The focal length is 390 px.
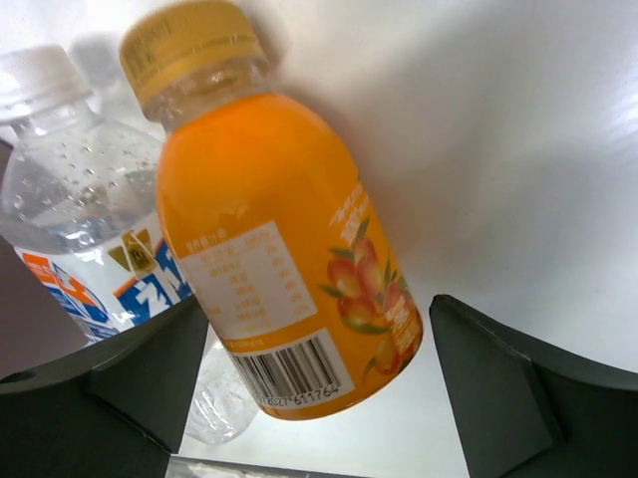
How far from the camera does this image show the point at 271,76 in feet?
0.426

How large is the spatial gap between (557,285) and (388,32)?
0.332ft

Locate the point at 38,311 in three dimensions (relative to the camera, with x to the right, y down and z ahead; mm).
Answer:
(-158, 37, 212)

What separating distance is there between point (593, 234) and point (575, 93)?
45 millimetres

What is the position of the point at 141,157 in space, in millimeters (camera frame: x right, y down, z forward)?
(-69, -32, 145)

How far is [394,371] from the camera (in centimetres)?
11.7

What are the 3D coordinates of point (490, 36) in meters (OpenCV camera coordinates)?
(0.042, -0.053, 0.099)

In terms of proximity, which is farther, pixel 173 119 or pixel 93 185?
pixel 93 185

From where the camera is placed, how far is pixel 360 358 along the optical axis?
0.113 metres

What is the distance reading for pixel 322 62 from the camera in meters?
0.121

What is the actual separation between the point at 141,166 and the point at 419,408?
0.187 meters

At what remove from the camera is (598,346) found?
14.5 centimetres

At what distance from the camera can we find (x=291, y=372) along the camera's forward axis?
4.43 inches

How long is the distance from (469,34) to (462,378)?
3.79 inches

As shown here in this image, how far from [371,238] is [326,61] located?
0.056 m

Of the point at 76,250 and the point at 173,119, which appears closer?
the point at 173,119

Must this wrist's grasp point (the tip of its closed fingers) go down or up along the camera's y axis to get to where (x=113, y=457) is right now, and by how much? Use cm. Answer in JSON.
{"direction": "down", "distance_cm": 2.3}

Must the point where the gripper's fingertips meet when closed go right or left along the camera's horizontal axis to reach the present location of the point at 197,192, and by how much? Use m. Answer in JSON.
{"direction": "left", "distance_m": 0.031}

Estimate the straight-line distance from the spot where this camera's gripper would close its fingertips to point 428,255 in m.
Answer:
0.045

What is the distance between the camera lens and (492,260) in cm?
14.0

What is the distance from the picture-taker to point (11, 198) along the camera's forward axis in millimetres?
133

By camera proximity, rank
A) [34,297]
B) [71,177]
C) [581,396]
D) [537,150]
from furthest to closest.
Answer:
[34,297], [71,177], [537,150], [581,396]

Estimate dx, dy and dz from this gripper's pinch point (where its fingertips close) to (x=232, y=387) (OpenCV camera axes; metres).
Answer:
(-0.045, 0.052, 0.050)

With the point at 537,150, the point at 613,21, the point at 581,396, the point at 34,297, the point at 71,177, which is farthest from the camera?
the point at 34,297

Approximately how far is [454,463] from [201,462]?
356mm

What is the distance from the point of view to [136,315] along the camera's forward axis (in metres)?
0.151

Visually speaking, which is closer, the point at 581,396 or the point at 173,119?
the point at 581,396
